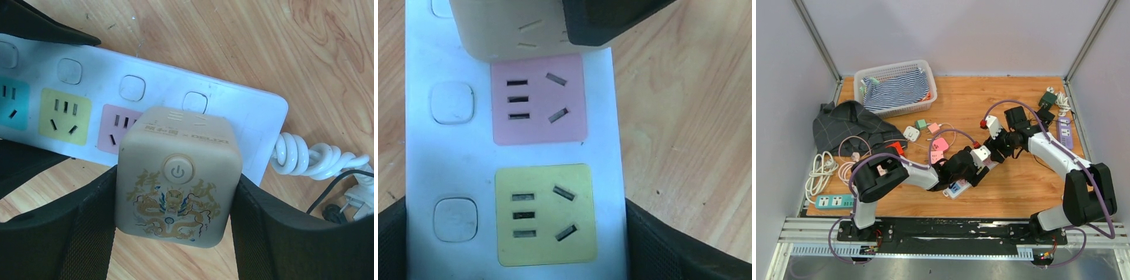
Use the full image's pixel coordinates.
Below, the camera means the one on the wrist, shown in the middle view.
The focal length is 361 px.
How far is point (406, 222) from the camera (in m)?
0.125
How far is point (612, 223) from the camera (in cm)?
12.3
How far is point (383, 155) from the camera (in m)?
0.163
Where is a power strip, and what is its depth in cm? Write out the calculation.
Position in the image: (452, 159)
Edges: (407, 156), (621, 153)
Size in the image = √((621 - 407)² + (156 - 153)²) = 214 px
Physical size ≈ 7.6 cm
Depth = focal length · physical size / size in the image = 361 · 7.6 / 214 = 12.8 cm
